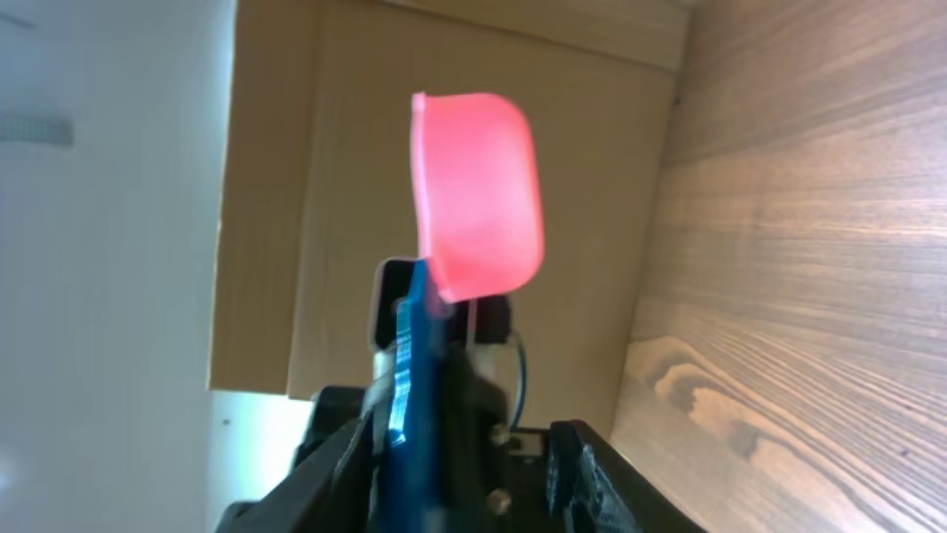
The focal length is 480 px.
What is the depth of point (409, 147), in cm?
79.5
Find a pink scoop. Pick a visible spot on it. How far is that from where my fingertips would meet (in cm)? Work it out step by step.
Where the fingertips would meet: pixel (467, 441), depth: about 9.5 cm
Pink scoop: pixel (478, 209), depth: about 13.8 cm
Ahead = object depth - fingertip depth = 13.8 - 9.5 = 4.3 cm
Right of the fingertips: about 0.3 cm
Down from the fingertips: about -5.1 cm
Straight-line distance = sqrt(ahead^2 + right^2 + down^2) = sqrt(4.3^2 + 0.3^2 + (-5.1)^2) = 6.7 cm
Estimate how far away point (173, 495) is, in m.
2.169
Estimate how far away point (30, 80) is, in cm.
181.9
